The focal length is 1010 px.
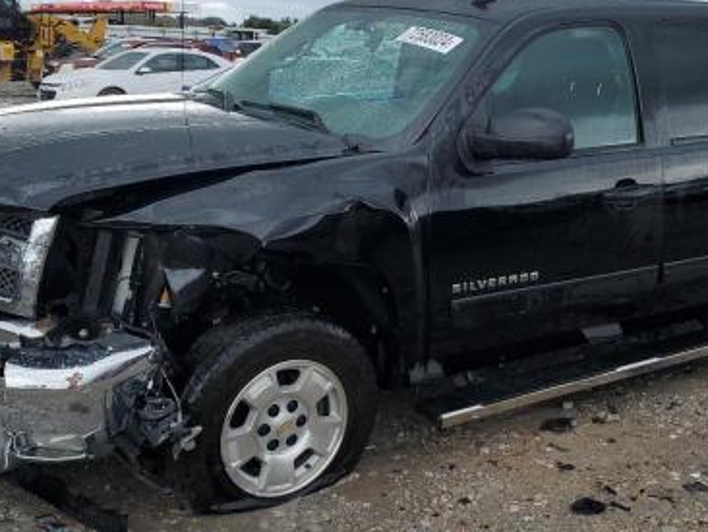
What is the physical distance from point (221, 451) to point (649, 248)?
2.10 meters

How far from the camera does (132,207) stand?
3307mm

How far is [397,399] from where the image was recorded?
4783 mm

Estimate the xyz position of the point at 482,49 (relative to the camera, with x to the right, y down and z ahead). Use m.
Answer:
(0.51, -0.85, 3.95)

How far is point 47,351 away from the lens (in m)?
3.25

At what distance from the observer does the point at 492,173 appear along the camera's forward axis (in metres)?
3.90

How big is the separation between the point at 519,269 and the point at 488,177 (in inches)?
16.1

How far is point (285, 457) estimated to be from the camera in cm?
368

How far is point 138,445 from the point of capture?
3326mm

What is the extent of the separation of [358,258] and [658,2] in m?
2.13

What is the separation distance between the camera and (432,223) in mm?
3764

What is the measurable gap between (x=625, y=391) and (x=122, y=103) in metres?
2.74

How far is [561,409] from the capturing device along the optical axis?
186 inches

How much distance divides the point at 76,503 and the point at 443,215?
1.70m

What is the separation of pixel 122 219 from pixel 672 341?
279 centimetres

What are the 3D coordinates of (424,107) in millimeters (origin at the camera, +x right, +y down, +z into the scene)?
(271, -606, 3866)

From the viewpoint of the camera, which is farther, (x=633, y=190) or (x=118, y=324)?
(x=633, y=190)

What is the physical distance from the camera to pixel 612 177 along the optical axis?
166 inches

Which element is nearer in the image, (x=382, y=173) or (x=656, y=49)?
(x=382, y=173)

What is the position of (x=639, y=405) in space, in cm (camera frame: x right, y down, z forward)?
(137, 67, 481)
